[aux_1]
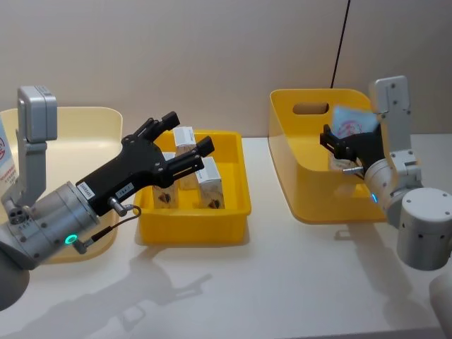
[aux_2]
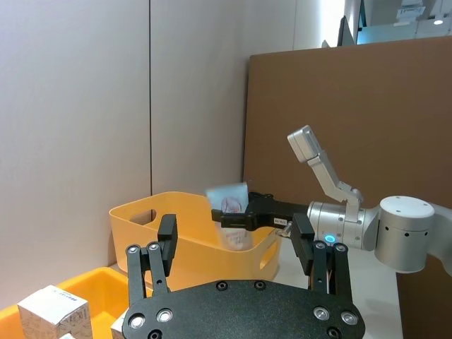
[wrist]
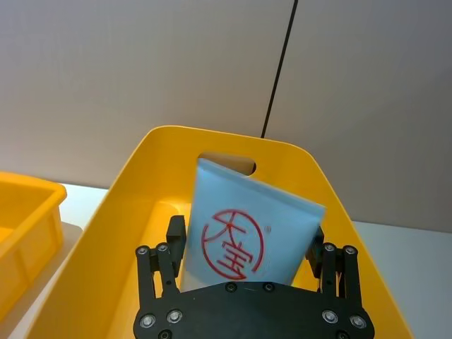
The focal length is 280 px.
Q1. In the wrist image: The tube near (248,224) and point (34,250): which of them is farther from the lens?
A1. point (34,250)

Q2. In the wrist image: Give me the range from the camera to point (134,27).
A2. ~29.9 cm

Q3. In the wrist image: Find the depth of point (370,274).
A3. ~20.9 cm

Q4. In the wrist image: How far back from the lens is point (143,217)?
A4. ~33.2 cm

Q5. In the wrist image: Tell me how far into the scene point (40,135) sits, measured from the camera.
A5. ~36.4 cm

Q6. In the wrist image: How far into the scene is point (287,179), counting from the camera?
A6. ~37.4 cm

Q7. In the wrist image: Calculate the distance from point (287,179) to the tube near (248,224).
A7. ~23.8 cm

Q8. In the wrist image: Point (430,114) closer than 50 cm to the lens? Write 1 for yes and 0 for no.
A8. 1

